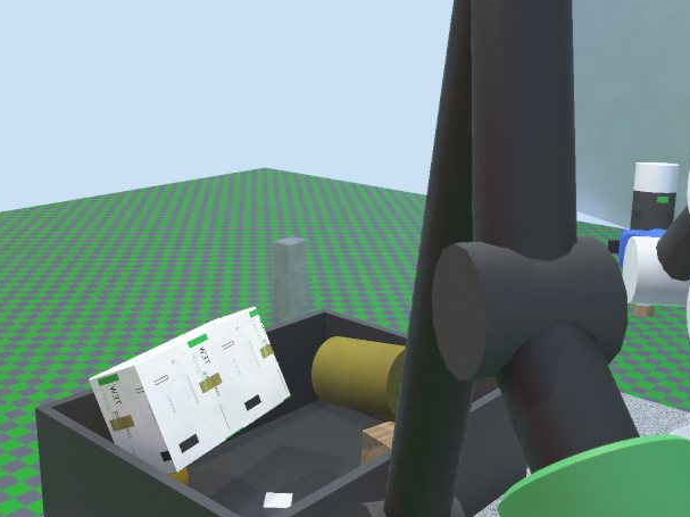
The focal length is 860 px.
<question>Find the depth of the box located at (191, 391).</question>
<answer>roughly 76.8 cm</answer>
<question>Find the depth of the mug located at (359, 375).</question>
<answer>roughly 82.4 cm</answer>
<question>Find the depth of the spot at pixel (229, 378).</question>
<answer>roughly 81.1 cm</answer>
<question>Find the depth of the spot at pixel (360, 382).</question>
<answer>roughly 82.3 cm</answer>
